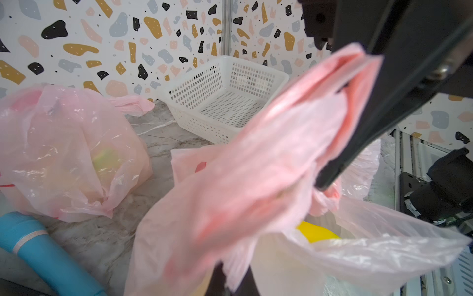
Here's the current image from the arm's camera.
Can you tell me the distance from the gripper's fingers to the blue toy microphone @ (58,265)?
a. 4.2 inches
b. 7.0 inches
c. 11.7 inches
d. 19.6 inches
c
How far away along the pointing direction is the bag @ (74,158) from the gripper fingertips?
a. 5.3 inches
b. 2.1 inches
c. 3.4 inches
a
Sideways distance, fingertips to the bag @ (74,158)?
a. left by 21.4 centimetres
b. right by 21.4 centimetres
a
